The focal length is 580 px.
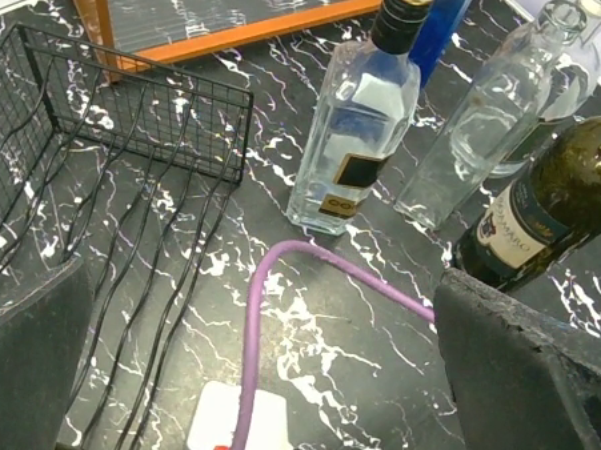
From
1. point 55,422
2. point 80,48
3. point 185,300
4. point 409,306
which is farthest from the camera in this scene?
point 80,48

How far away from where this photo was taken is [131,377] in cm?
47.5

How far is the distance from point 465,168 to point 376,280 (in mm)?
134

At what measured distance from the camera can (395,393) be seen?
1.676 ft

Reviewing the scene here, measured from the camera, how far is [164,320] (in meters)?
0.499

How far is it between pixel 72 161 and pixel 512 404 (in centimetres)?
52.6

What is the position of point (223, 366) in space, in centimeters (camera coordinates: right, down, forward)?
(-6.7, 12.1, 49.4)

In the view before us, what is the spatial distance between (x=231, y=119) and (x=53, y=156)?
18.3cm

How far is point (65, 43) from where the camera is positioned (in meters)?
0.612

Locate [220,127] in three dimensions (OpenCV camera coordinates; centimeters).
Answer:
(-8.5, -10.3, 59.9)

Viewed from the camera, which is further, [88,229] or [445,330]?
[88,229]

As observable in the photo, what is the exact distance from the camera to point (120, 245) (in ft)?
1.715

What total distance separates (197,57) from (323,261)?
0.895 feet

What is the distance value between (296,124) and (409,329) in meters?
0.242

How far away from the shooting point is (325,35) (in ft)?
2.235

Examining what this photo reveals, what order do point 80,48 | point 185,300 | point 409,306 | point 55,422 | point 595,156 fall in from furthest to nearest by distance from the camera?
point 80,48
point 409,306
point 185,300
point 595,156
point 55,422

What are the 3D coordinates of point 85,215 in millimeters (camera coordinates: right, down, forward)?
(-202, -9, 530)

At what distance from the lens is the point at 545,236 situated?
0.456 metres

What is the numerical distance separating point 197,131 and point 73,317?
0.477 meters

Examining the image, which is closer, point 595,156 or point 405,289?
point 595,156

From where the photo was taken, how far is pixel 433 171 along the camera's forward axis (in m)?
0.519

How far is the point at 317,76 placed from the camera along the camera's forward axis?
65.2 cm

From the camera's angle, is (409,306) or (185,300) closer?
(185,300)
